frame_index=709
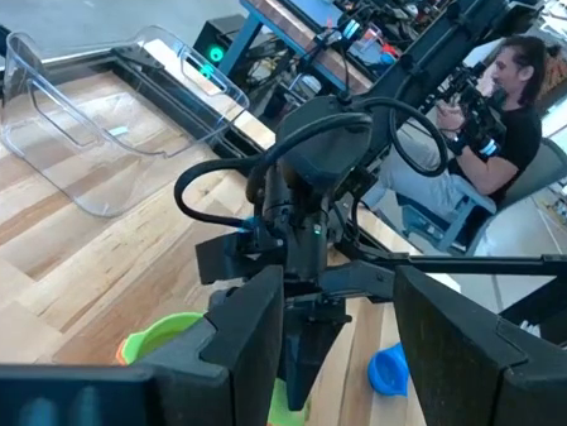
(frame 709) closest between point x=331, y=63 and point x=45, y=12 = Point x=331, y=63.
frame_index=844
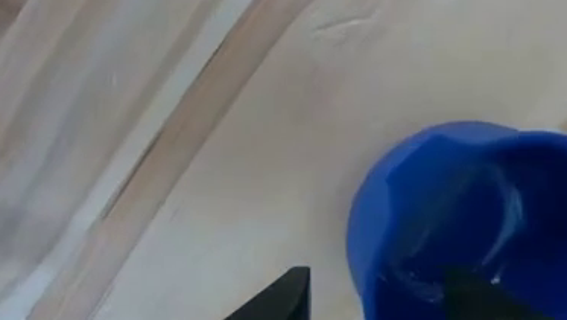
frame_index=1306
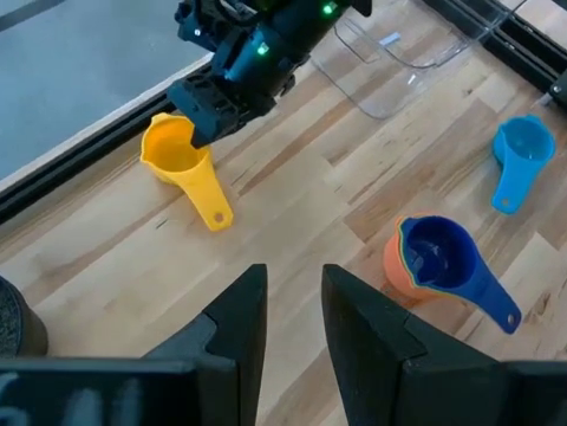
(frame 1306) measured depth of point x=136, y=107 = 44 cm.
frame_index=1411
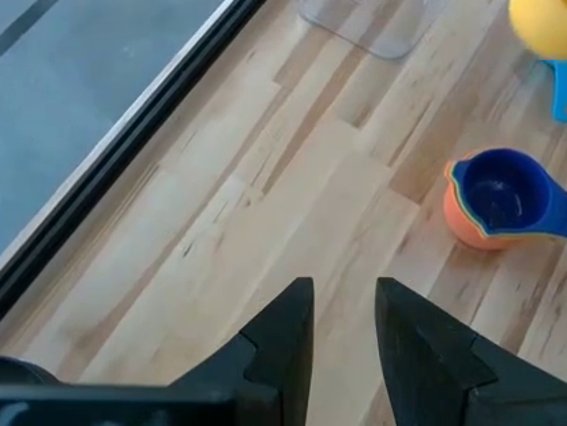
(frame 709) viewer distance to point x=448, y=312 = 8 cm.
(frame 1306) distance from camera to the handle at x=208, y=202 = 39 cm.
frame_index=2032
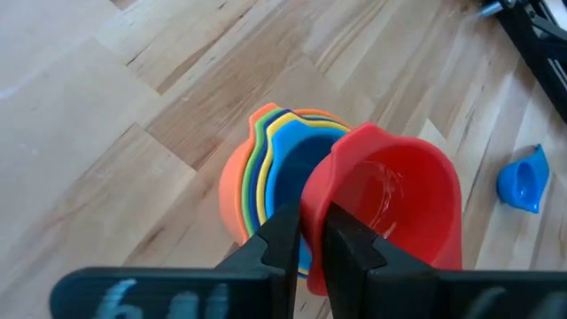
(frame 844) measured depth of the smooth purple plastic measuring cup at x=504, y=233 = 15 cm.
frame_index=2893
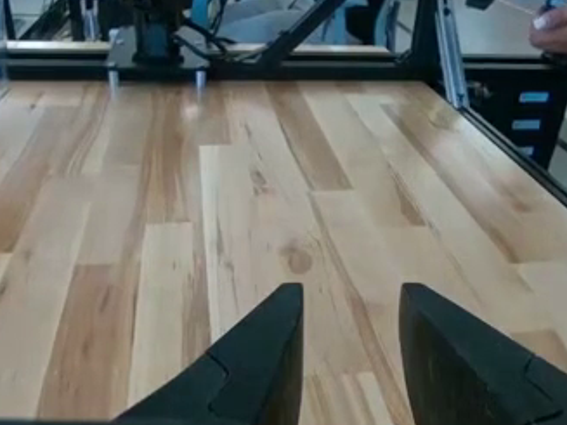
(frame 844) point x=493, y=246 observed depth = 15 cm.
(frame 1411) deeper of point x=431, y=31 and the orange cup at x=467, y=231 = Point x=431, y=31.
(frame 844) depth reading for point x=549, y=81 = 16 cm.
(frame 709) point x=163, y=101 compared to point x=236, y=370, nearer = Point x=236, y=370.
